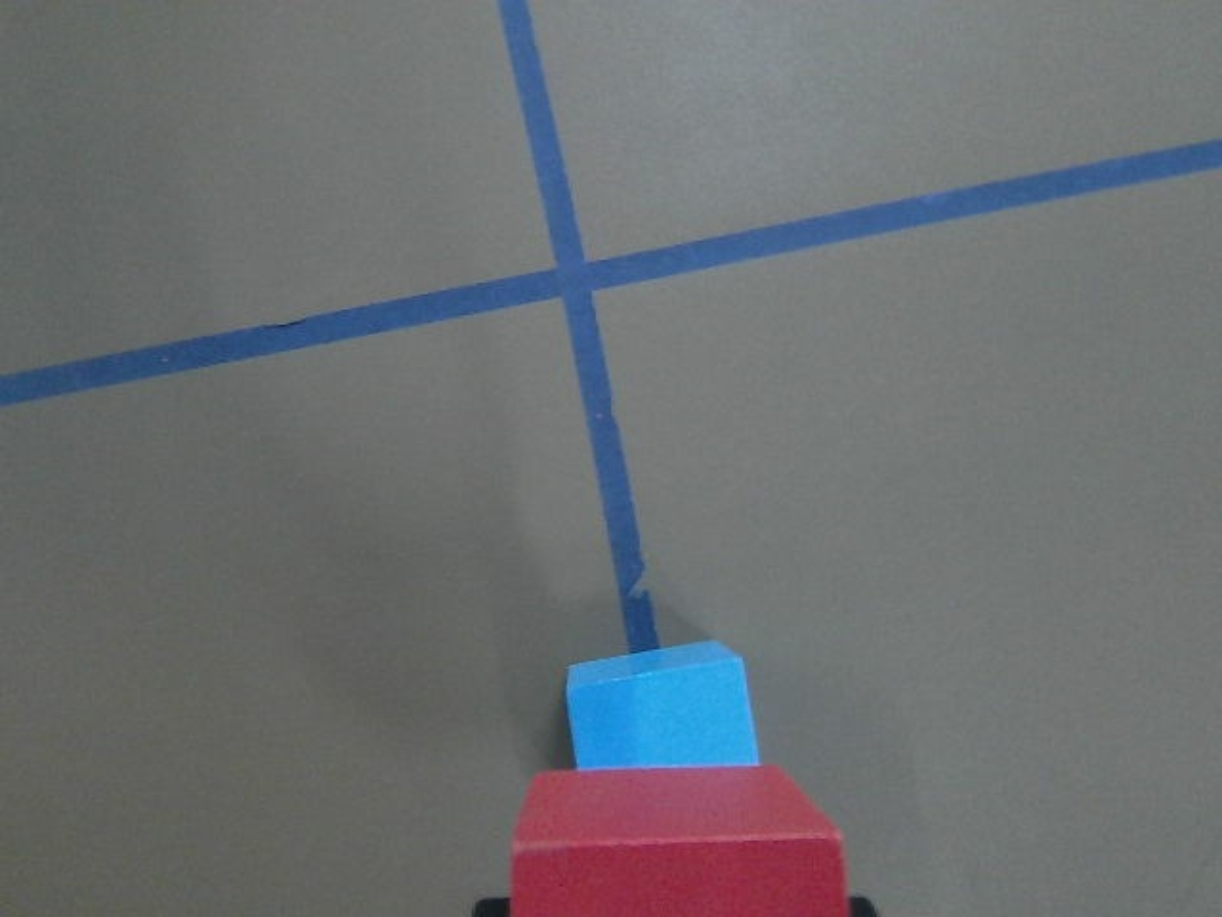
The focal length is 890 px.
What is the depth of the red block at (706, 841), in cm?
14.2
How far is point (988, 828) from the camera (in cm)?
28.6
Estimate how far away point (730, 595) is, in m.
0.290
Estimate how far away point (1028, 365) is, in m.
0.300
